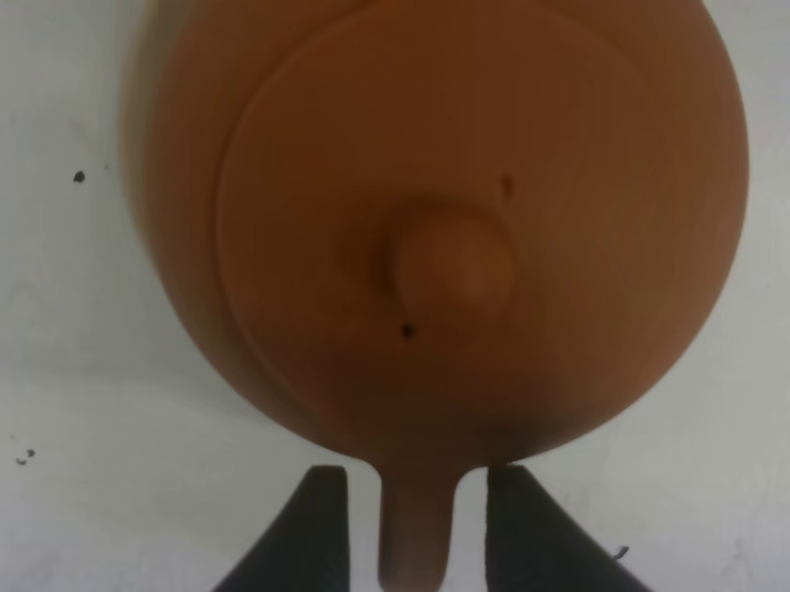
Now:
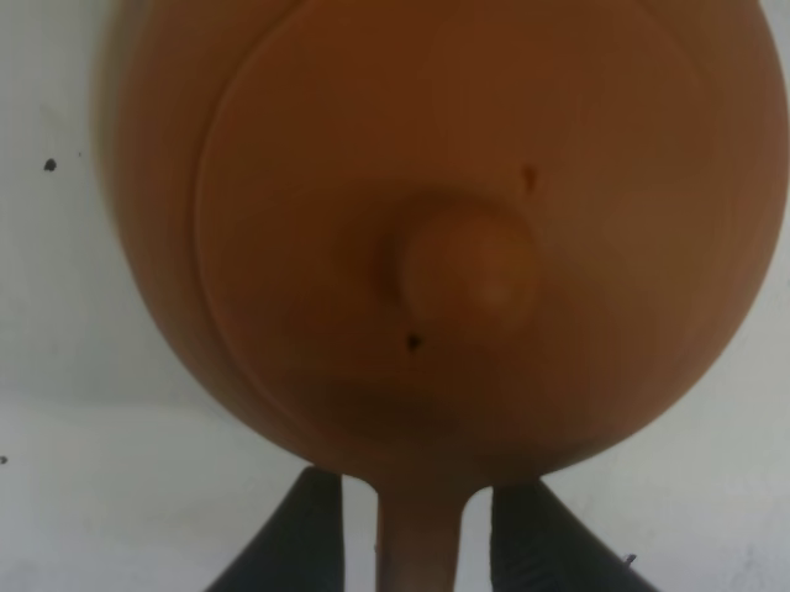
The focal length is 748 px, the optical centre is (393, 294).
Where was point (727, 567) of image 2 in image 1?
[717, 560]
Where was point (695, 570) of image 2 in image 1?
[685, 562]
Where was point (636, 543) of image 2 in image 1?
[628, 536]
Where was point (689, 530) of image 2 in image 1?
[678, 523]
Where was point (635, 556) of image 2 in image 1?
[627, 548]
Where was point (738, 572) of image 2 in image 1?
[728, 565]
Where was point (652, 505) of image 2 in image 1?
[641, 497]
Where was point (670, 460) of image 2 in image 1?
[658, 453]
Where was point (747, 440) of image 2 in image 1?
[732, 434]
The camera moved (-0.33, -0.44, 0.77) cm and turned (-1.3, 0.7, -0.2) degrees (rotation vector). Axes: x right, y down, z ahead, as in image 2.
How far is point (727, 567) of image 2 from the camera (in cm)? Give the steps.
Same point in image 1: (717, 560)
Lens distortion: small
With the camera's turn undone = (717, 560) rotated by (1.3, -0.7, 0.2) degrees = (703, 541)
Parallax in y = 541 - 567 = -26 px
Pixels from centre = 541 - 294 = 247 px
Depth = (focal length * move down - pixels from centre * move ahead) / parallax = (748 * (-0.44) - 247 * 0.77) / (-26) = (-329.12 - 190.19) / (-26) = -519.31 / (-26) = 20.0 cm
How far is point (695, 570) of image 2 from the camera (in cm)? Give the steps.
Same point in image 1: (685, 562)
Lens distortion: small
With the camera's turn undone = (685, 562) rotated by (1.3, -0.7, 0.2) degrees = (671, 543)
Parallax in y = 543 - 570 = -27 px
Pixels from centre = 543 - 294 = 249 px
Depth = (focal length * move down - pixels from centre * move ahead) / parallax = (748 * (-0.44) - 249 * 0.77) / (-27) = (-329.12 - 191.73) / (-27) = -520.85 / (-27) = 19.3 cm
